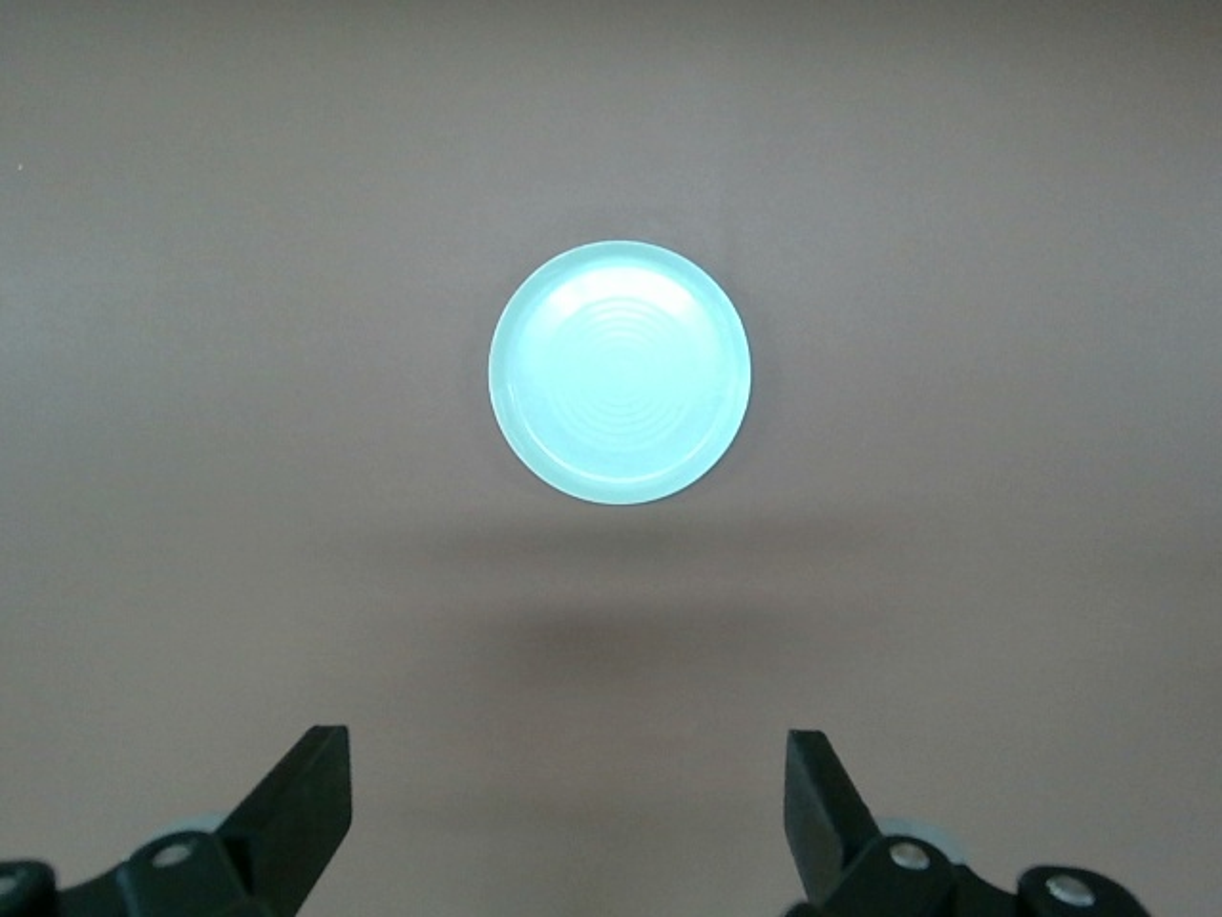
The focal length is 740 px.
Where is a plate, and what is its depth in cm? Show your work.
Location: (621, 358)
Edge pixels: (619, 241), (619, 503)
Span in pixels = 503 - 241 = 262 px
Real span ≈ 18.6 cm
Depth = focal length · real span / span in pixels = 740 · 18.6 / 262 = 52.5 cm
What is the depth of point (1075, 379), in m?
0.527
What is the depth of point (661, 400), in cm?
53.6
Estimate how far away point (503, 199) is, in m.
0.525
